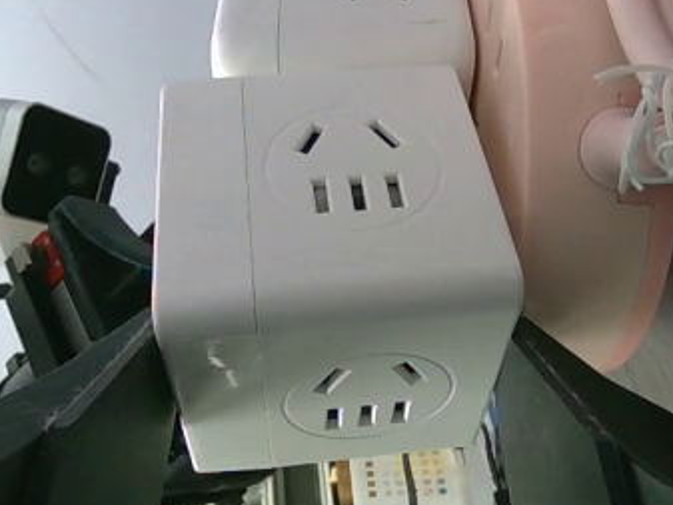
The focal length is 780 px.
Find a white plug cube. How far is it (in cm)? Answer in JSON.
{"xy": [340, 290], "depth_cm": 11.9}
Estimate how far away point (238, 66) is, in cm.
15.8
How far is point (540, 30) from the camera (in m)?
0.134
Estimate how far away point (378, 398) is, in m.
0.138
